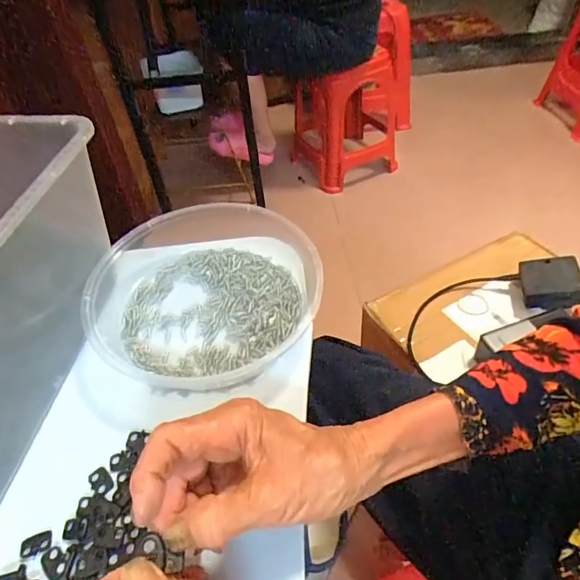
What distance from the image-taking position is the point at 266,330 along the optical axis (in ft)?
1.16

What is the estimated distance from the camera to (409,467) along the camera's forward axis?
0.27m

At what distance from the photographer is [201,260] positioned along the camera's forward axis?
1.368 ft

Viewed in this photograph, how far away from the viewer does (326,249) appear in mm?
1999

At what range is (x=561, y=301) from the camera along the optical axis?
0.64m

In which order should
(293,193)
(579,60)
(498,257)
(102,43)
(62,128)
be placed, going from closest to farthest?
(62,128) < (498,257) < (102,43) < (293,193) < (579,60)

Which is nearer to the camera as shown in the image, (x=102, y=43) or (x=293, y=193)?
(x=102, y=43)

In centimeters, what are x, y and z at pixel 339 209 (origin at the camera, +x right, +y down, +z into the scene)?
(20.9, -33.5, 183.9)

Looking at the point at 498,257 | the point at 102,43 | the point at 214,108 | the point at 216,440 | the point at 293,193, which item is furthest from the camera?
the point at 293,193

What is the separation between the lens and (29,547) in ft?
0.88

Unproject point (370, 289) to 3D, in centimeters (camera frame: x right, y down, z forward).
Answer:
(38.7, -0.4, 211.3)

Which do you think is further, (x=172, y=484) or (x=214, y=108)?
(x=214, y=108)

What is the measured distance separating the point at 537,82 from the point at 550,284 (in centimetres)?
209.3

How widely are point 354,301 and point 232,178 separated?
0.81m

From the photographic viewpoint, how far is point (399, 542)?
42.9 cm

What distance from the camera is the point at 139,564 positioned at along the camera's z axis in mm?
205

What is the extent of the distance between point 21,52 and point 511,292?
4.248 ft

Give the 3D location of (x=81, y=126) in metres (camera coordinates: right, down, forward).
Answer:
(-0.155, -0.122, 0.328)

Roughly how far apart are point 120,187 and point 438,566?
1474 mm

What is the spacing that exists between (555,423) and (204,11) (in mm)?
1429

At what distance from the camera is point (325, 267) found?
204.3 cm

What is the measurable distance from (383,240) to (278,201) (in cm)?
51.5

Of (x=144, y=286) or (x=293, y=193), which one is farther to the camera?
(x=293, y=193)
